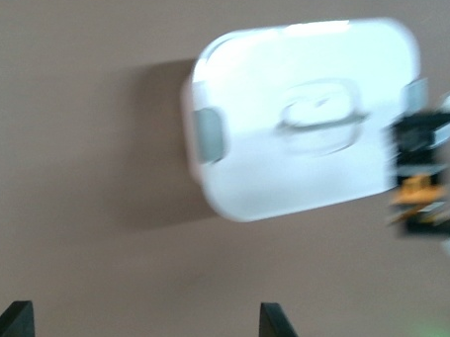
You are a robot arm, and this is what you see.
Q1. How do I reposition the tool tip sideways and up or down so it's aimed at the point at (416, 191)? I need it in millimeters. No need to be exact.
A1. right by 147, up by 51

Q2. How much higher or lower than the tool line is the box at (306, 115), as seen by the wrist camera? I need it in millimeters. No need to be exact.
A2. up by 116

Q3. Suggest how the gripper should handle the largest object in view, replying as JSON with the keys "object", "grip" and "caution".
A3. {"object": "white lidded container", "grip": "close gently on opposite sides of the body", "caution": "avoid catching the side clips, which could open the lid"}

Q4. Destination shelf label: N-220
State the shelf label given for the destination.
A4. The destination shelf label is N-220.

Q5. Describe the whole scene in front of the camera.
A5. A white container with rounded corners and grey side clips sits on a plain brownish-grey surface, casting a shadow to its left. At the right edge is a blurry black and orange object, partly cut off. Two dark gripper tips show along the bottom of the photo.

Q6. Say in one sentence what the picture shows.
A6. The picture shows a slightly blurred view from above of a white lidded container on a plain surface, with a dark and orange item beside it.

